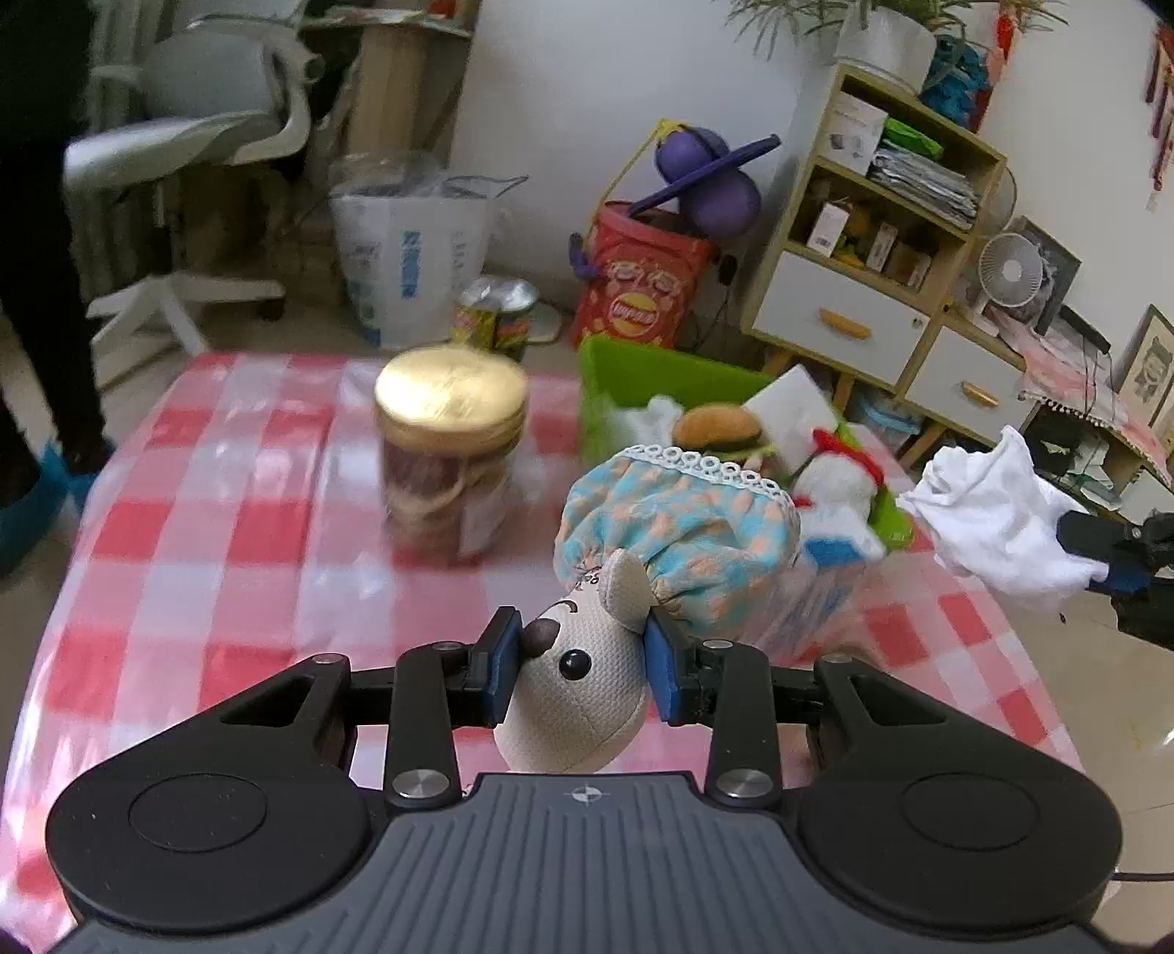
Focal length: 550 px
- Relative to the camera, where is the plush burger? Axes are x right, y down, z forward; units are millimeters.
= (98, -45, 382)
- How is the grey plush mouse positioned relative to the camera? Give its x, y, z in millimeters, where the axes are x right, y down, z forward.
= (-1, 48, 125)
- Please state where the gold lid is relative to the camera as three numbers (x, y, z) in millimeters, using axes x right, y down, z forward.
= (-70, -57, 279)
